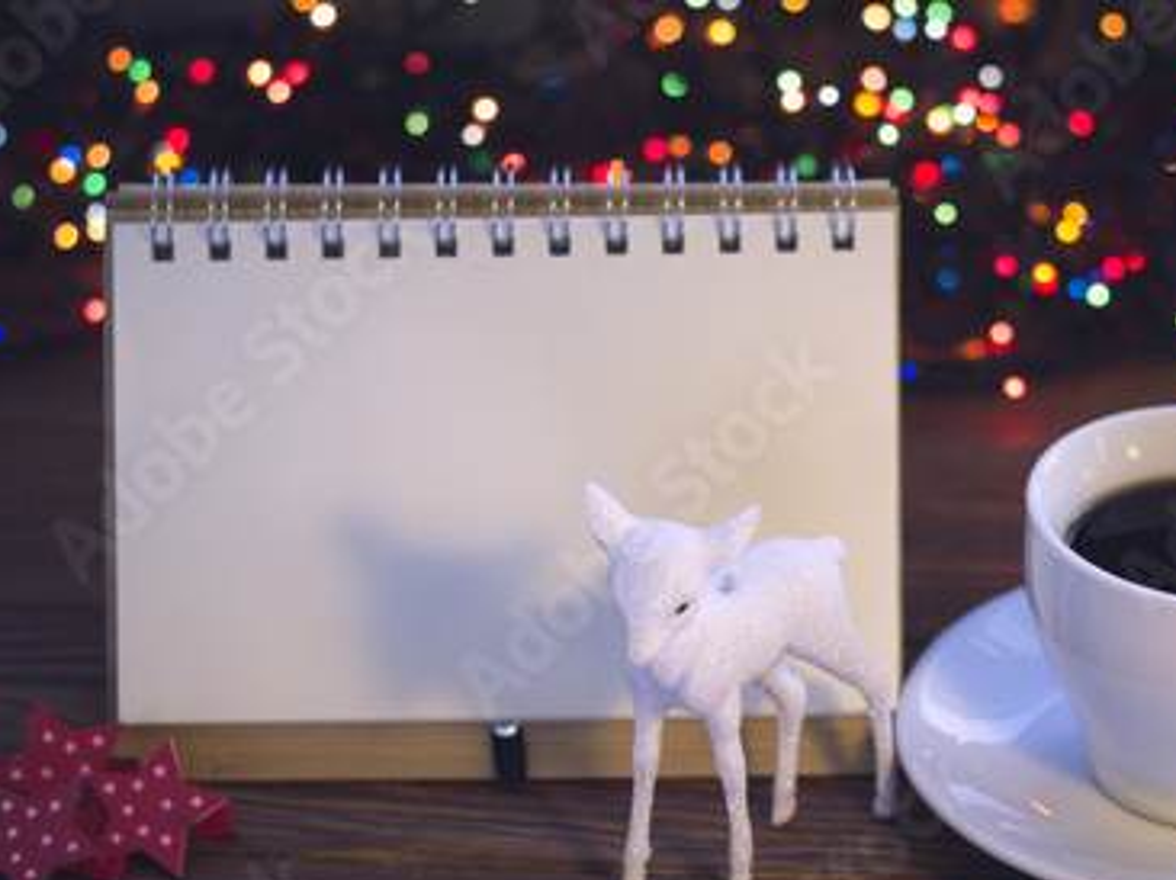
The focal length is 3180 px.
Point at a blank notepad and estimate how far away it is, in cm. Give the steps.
Pixel: (473, 435)
Edges: (114, 505), (891, 345)
Span in pixels = sqrt((891 - 114)^2 + (505 - 345)^2) = 793 px
True span: about 20.2 cm
Depth = focal length * true span / span in pixels = 3180 * 20.2 / 793 = 81.0 cm
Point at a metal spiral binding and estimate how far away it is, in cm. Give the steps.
Pixel: (499, 210)
Edges: (152, 216), (885, 197)
Span in pixels = sqrt((885 - 152)^2 + (216 - 197)^2) = 733 px
True span: about 18.6 cm
Depth = focal length * true span / span in pixels = 3180 * 18.6 / 733 = 80.7 cm
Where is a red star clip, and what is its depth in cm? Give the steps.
Pixel: (152, 810)
Edges: (101, 804), (226, 804)
Span in pixels = 226 - 101 = 125 px
True span: about 3.1 cm
Depth = focal length * true span / span in pixels = 3180 * 3.1 / 125 = 78.9 cm
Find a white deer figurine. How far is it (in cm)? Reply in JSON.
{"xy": [727, 650], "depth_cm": 74.8}
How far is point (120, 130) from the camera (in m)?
0.999
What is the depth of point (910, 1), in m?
0.957
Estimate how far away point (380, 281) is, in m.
0.808
